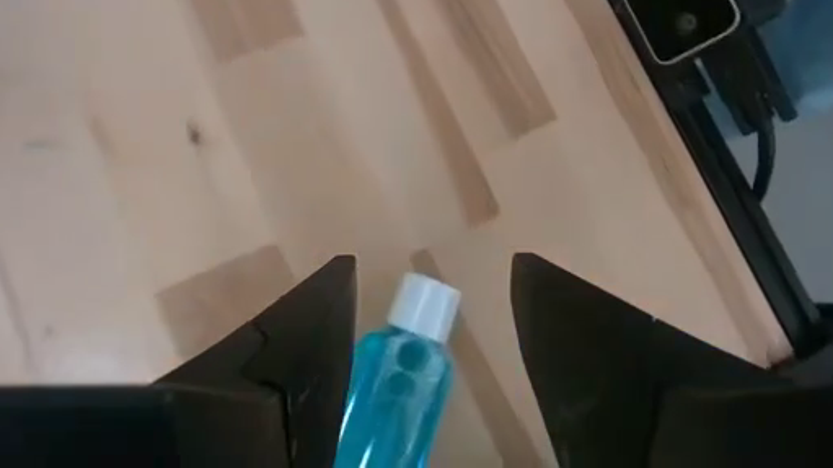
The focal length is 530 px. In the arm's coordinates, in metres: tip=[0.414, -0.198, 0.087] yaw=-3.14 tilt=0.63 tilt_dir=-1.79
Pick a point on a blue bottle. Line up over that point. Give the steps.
Blue bottle: pixel (401, 380)
Going straight down, the gripper lands at: (381, 293)
Gap right in the image ~ 0.005 m
Gap up in the image ~ -0.029 m
Image right, in the arm's axes = (cos(yaw), sin(yaw)) = (cos(-3.14), sin(-3.14)) = (-1.000, -0.002)
Image up, in the arm's axes = (-sin(yaw), cos(yaw)) = (0.002, -1.000)
Move = gap right * image right + gap up * image up = 0.005 * (-1.000, -0.002) + (-0.029) * (0.002, -1.000) = (-0.005, 0.029) m
Target = tip + move = (0.414, -0.198) + (-0.005, 0.029) = (0.409, -0.169) m
Distance to move = sqrt((-0.005)**2 + 0.029**2) = 0.029 m
Already lined up (within 0.02 m)? 0.029 >= 0.02, so no
